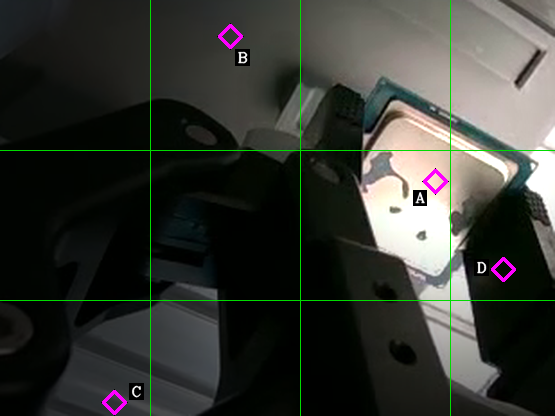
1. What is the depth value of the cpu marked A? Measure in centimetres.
14.4
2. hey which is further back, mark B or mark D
mark B
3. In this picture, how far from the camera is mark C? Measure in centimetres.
30.5
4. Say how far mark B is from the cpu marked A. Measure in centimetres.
9.3
